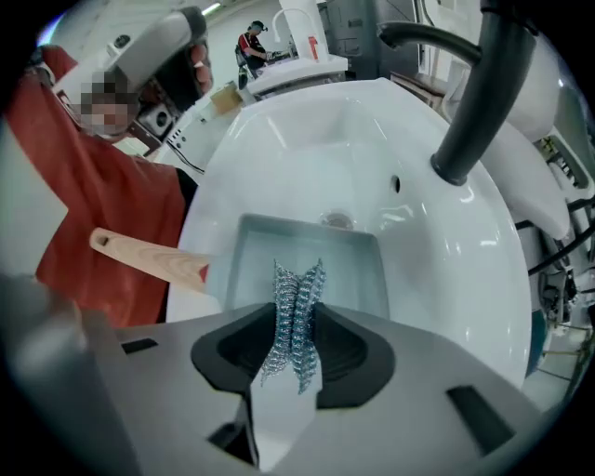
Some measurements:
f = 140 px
how far away is the scrubber near 297,311 from the camera in this shot
Use centimeters. Digits only. -> 9.8
How big is the depth gap between the pan near 349,265 and the point at 412,301? Use centimeters. Digits only. -> 7.5
How far back from the lens is the point at 270,352? Use centimeters. Digits only. -> 9.2
the depth at the point at 271,276? Use centimeters. Digits only. -> 17.5
Depth to the point at 360,323, please. Use centimeters. Digits only. -> 6.9
Estimate the distance between the camera and the point at 306,152. Use centimeters. Digits only. -> 29.5
So how far away from us is the point at 338,329 in this picture? Use centimeters. Digits only. -> 7.2
